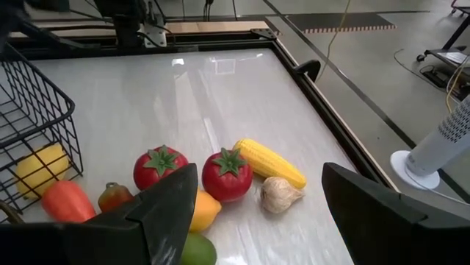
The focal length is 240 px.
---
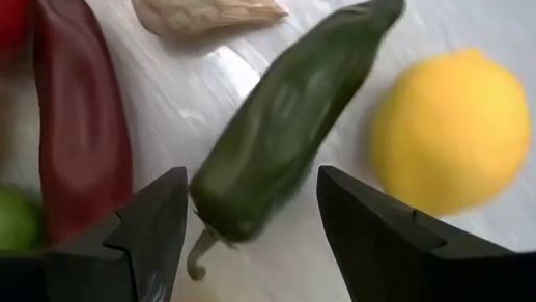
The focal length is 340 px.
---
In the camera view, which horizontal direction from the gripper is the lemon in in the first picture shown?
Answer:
left
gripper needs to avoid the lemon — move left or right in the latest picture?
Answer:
left
